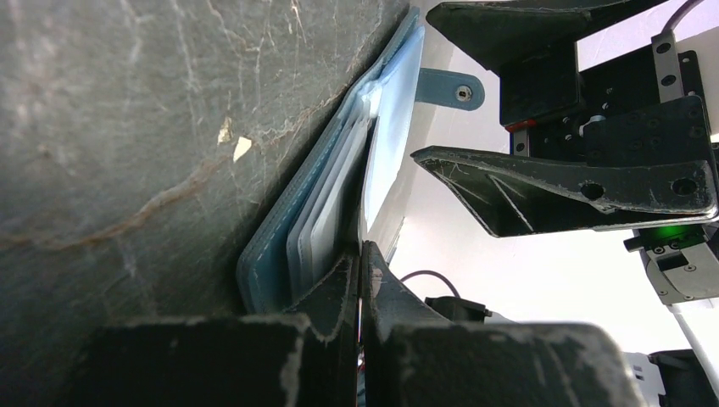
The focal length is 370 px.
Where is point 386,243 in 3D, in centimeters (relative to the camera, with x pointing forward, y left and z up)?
(53.9, -3.1, -5.7)

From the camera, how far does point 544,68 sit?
230mm

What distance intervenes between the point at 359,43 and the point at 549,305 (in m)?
0.770

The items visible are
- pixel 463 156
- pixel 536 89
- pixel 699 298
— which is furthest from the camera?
pixel 699 298

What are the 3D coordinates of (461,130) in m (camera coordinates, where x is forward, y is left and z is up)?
(0.695, -0.183, 0.141)

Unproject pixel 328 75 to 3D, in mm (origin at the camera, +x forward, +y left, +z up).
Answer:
(107, 11, 37)

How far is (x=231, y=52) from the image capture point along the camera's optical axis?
62mm

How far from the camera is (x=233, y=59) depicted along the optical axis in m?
0.063

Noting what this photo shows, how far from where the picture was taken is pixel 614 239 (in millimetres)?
671

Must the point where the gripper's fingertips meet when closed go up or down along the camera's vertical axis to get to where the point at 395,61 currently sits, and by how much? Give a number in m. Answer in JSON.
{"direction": "up", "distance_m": 0.079}

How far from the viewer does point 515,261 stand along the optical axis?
736mm

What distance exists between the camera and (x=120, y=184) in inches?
1.89

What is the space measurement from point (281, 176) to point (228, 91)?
35 mm

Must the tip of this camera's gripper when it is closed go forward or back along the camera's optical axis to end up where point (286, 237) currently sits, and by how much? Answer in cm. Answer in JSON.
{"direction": "back", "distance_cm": 5.0}

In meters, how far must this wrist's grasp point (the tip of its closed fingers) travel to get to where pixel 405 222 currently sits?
0.632

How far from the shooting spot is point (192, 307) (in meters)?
0.075

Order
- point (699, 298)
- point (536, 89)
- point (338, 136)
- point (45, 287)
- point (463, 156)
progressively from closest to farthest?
point (45, 287) → point (338, 136) → point (463, 156) → point (536, 89) → point (699, 298)

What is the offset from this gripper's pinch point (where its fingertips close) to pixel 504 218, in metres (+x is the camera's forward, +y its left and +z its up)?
(0.061, -0.082, 0.011)

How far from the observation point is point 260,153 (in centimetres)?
8.3

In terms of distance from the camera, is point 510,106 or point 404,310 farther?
point 510,106

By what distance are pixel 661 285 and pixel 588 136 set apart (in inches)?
6.37

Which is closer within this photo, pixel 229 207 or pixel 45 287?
pixel 45 287

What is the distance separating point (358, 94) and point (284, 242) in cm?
6.2

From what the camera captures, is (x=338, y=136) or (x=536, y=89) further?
(x=536, y=89)

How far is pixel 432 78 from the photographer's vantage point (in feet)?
0.696

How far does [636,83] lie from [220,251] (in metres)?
0.236

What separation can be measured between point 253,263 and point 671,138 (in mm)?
198
